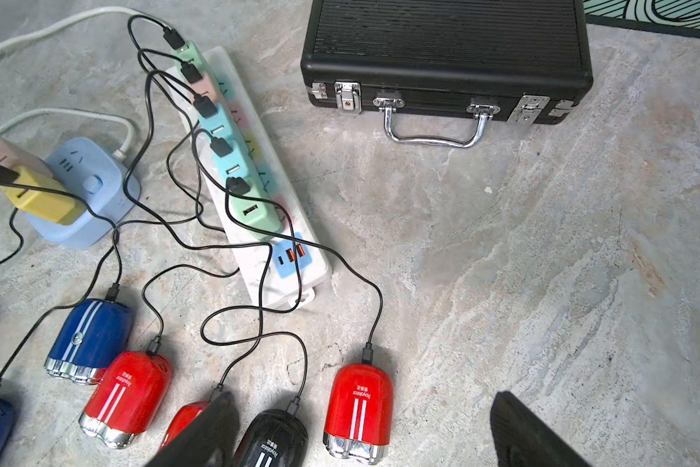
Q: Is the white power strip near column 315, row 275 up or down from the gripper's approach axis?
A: down
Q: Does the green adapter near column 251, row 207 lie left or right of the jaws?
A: left
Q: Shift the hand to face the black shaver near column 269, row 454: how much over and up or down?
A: left 0.076 metres and down 0.167 metres
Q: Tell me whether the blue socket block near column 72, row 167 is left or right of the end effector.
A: left
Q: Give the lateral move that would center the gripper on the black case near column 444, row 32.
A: right 0.088 metres
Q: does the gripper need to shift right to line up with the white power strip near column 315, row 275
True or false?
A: false
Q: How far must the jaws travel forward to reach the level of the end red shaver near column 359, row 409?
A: roughly 0.101 metres
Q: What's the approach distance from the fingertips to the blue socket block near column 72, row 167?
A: roughly 0.256 metres
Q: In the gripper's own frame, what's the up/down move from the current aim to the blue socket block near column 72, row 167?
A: up 0.015 metres
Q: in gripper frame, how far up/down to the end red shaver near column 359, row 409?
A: down 0.141 metres
